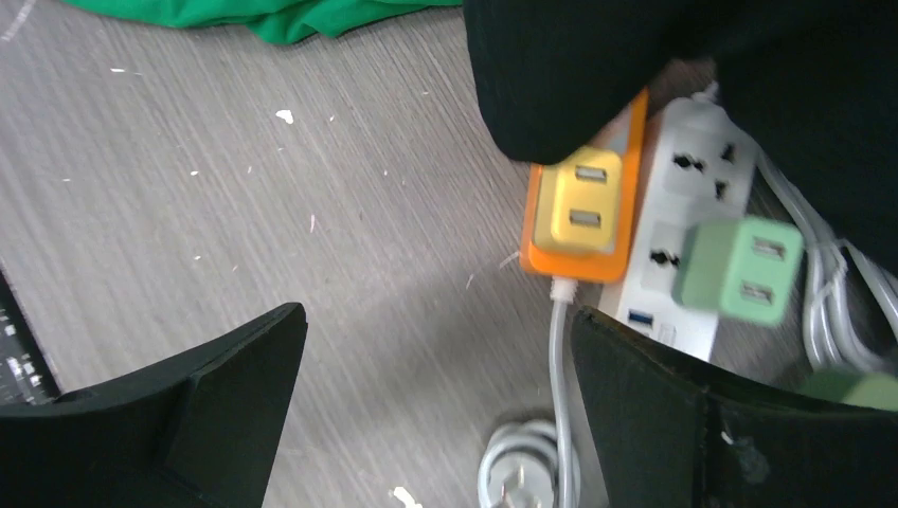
**What forward distance along the gripper's pointing direction separates the fingertips from the yellow plug at (x=578, y=203)?**
5.1 cm

**fingers to the orange socket strip how far**
10.8 cm

**Does the yellow plug at (x=578, y=203) appear on the left or right relative to the tool tip?**
Right

